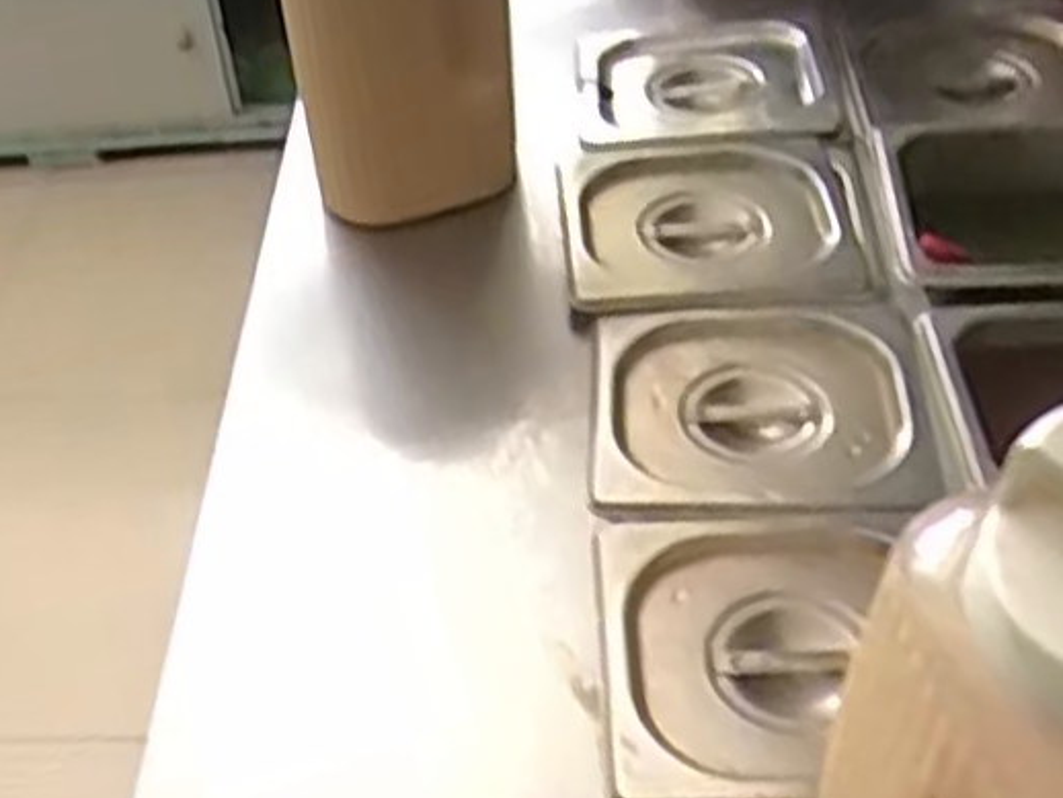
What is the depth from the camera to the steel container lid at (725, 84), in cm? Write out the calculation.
Edges: (577, 102), (836, 87)
True size parallel to the image plane ≈ 18.6 cm
Size in pixels = √((836 - 577)² + (102 - 87)²) = 259 px
Focal length ≈ 1360 px
Depth = focal length · true size / size in pixels = 1360 · 18.6 / 259 = 97.7 cm
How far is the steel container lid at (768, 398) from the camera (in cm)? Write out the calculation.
Edges: (593, 412), (927, 410)
True size parallel to the image plane ≈ 17.9 cm
Size in pixels = √((927 - 593)² + (412 - 410)²) = 334 px
Depth = focal length · true size / size in pixels = 1360 · 17.9 / 334 = 72.9 cm
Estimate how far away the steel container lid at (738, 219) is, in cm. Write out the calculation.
Edges: (562, 237), (863, 215)
True size parallel to the image plane ≈ 18.7 cm
Size in pixels = √((863 - 562)² + (237 - 215)²) = 302 px
Depth = focal length · true size / size in pixels = 1360 · 18.7 / 302 = 84.2 cm
